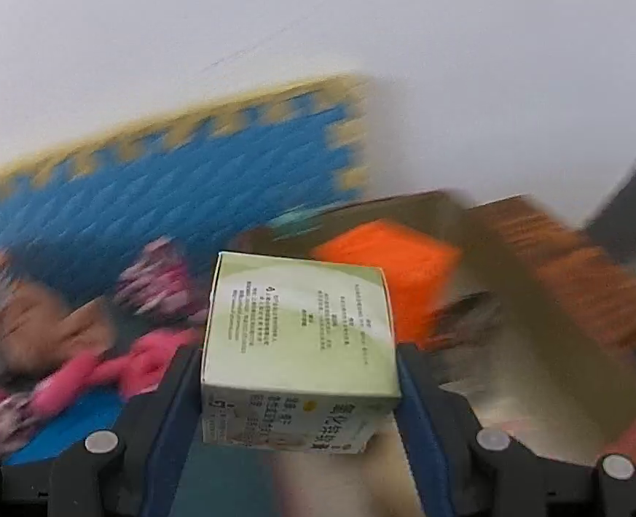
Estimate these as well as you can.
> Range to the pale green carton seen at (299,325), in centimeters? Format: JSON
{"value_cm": 11.5}
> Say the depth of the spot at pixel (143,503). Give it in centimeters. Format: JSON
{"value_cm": 6.3}
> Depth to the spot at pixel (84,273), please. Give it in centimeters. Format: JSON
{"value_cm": 40.6}
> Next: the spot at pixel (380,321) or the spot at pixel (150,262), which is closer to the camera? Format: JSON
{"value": "spot at pixel (380,321)"}
